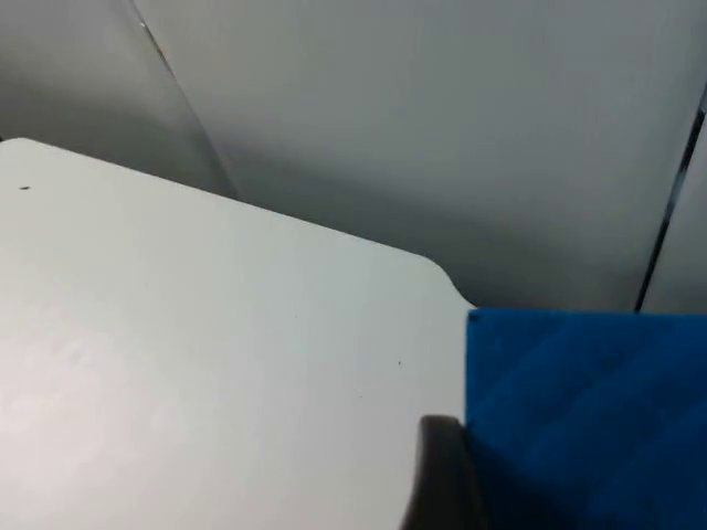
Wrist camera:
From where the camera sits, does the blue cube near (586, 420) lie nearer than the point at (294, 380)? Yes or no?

yes

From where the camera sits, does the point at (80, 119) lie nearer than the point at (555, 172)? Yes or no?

no

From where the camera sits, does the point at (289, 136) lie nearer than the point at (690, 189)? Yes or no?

no

